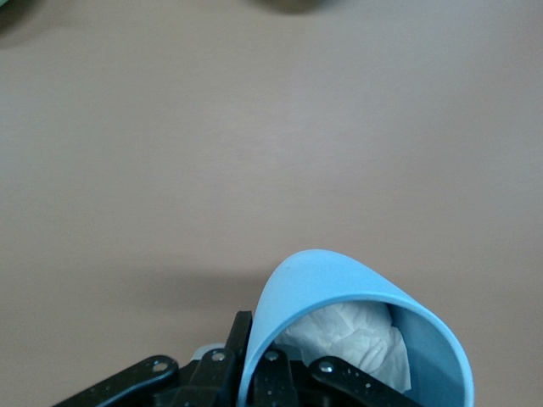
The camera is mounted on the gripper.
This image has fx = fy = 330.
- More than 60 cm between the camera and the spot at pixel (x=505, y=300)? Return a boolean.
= false
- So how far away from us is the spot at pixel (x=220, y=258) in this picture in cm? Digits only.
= 29.8
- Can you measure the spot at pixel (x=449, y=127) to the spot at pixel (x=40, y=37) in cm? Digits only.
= 38.1
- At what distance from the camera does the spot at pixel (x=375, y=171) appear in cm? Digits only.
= 29.7
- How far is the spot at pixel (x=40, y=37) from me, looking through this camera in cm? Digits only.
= 29.7
